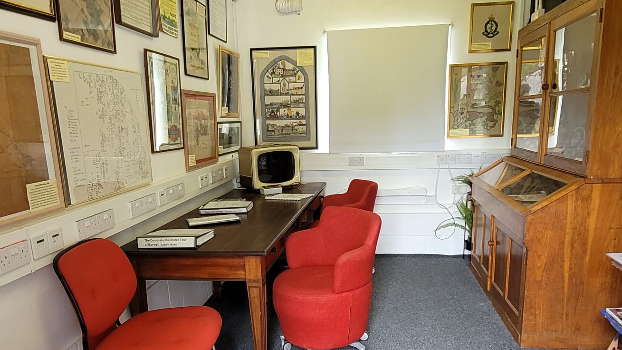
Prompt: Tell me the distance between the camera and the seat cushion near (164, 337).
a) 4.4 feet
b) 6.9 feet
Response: b) 6.9 feet

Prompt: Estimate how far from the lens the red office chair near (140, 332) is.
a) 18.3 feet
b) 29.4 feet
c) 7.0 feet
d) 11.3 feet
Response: c) 7.0 feet

